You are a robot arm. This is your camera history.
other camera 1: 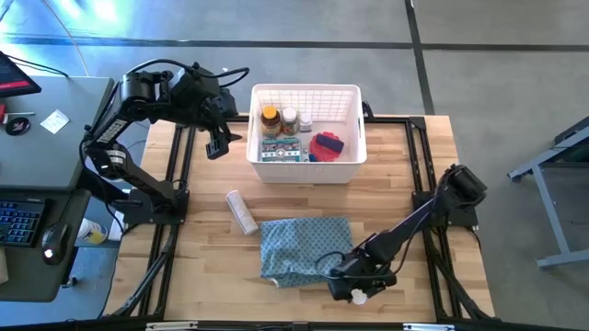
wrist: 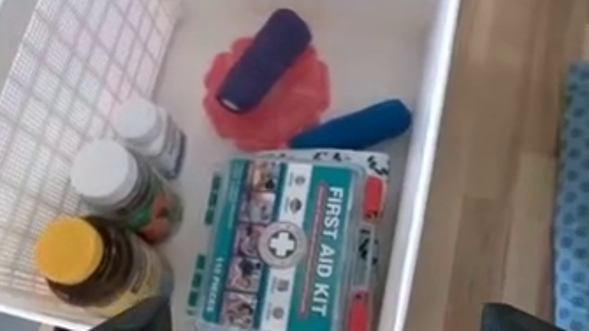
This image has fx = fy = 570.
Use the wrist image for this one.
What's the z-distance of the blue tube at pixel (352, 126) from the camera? Around 51.0 centimetres
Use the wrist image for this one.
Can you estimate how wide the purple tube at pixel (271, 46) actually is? Around 3.9 centimetres
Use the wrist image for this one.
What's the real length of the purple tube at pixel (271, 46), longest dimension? Around 10.7 centimetres
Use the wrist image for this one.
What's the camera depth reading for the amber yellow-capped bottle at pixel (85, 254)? Around 40.6 centimetres
